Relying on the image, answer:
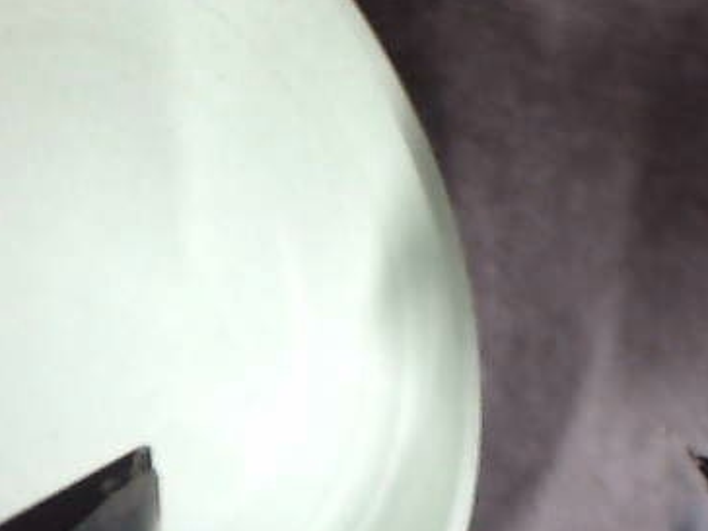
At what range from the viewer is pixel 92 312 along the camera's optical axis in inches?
7.95

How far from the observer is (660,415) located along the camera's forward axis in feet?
0.484

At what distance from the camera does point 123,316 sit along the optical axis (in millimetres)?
198

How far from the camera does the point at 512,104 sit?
0.148m

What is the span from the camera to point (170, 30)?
176 mm

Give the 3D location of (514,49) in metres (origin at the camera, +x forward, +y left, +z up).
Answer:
(0.146, -0.027, 0.036)

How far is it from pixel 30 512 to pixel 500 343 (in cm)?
8.5

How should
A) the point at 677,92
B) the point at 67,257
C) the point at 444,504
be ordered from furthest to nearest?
the point at 67,257
the point at 444,504
the point at 677,92

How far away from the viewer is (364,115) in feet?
0.527

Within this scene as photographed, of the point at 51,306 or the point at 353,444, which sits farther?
the point at 51,306

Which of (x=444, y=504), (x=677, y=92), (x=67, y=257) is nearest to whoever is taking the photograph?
(x=677, y=92)

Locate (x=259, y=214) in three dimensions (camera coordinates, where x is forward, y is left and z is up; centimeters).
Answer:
(17.6, 1.9, 1.0)

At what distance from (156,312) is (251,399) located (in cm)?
2.9

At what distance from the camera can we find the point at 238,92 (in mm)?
172

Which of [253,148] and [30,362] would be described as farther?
[30,362]

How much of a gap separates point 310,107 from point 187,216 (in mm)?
37

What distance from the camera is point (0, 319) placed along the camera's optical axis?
0.708 ft

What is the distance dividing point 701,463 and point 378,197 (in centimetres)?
7.4

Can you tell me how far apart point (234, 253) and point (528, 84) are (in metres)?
0.070

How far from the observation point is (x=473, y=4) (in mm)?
147

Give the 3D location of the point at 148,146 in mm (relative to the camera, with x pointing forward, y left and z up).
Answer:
(184, 42, 24)

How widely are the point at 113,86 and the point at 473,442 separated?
103 mm

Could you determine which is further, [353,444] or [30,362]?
[30,362]
